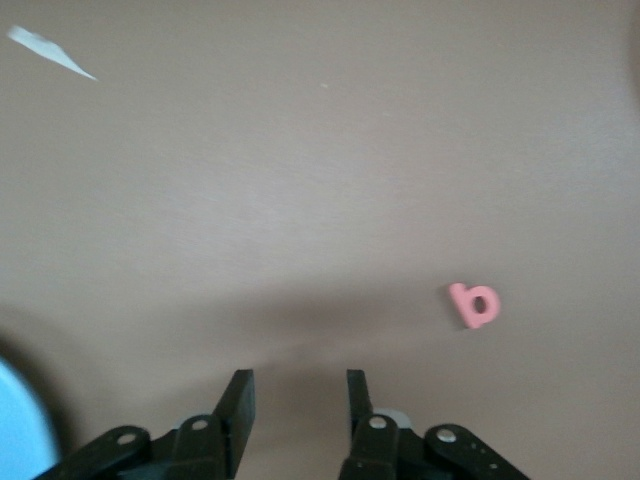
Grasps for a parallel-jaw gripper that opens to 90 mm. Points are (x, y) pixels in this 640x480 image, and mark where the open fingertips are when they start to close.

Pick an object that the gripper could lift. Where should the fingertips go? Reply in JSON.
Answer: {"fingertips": [[442, 315], [499, 283]]}

